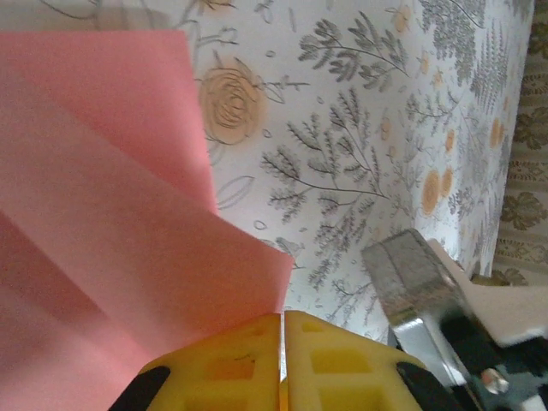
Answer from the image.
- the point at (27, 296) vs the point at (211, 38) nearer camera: the point at (27, 296)
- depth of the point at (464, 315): 9 cm
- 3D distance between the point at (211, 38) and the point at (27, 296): 9 cm
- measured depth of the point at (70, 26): 8 cm
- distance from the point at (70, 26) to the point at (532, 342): 14 cm
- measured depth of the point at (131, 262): 9 cm
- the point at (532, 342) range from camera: 9 cm
